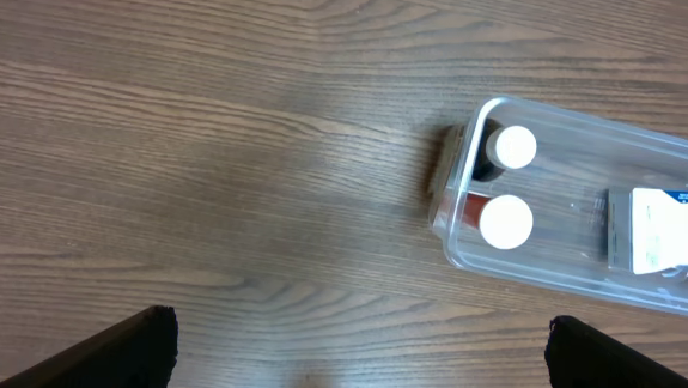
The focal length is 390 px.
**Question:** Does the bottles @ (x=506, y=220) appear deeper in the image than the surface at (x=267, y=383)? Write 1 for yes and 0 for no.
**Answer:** 0

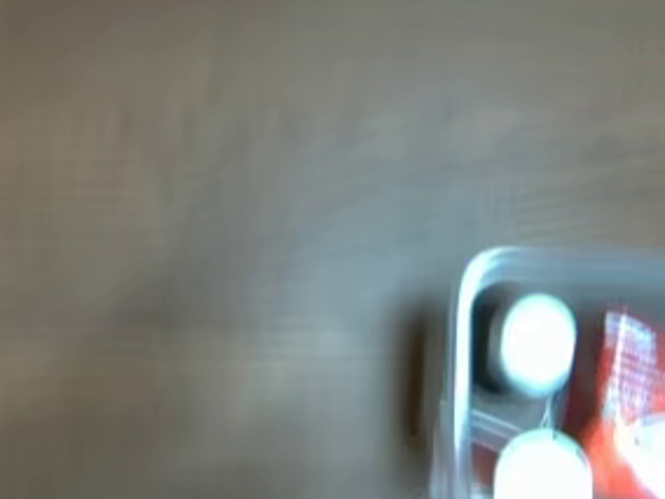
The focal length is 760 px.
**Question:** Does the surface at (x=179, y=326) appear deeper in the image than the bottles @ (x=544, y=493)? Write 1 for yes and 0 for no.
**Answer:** 1

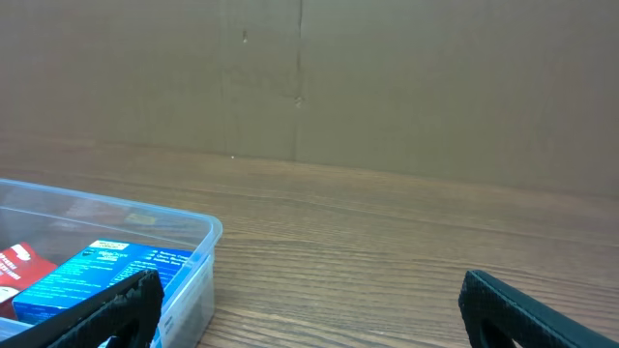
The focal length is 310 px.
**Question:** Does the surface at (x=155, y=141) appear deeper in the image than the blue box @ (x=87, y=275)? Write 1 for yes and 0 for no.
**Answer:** 1

